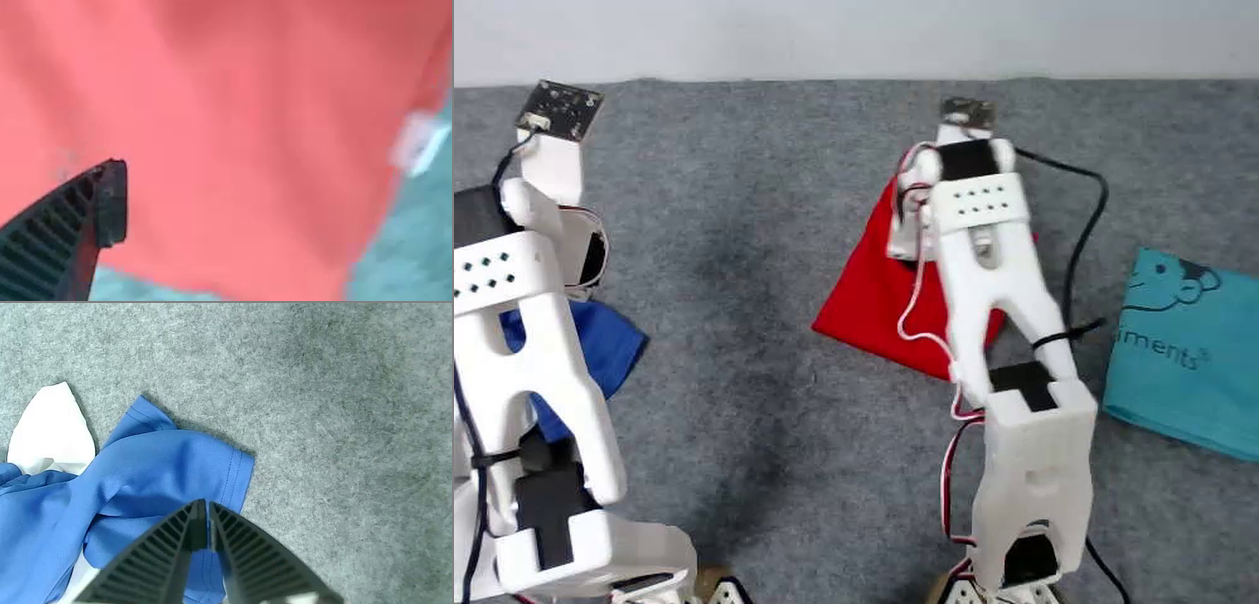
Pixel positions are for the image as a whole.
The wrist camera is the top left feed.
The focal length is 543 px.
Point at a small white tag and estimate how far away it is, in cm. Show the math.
Location: (418, 139)
Edges: (401, 172), (434, 116)
Size in the image = √((434 − 401)² + (172 − 116)²) = 65 px
Physical size ≈ 2.2 cm
Distance from the camera = focal length × physical size ÷ size in the image = 543 × 2.2 ÷ 65 = 18.4 cm
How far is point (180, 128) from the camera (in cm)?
18.9
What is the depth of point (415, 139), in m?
0.185
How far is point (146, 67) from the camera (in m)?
0.183
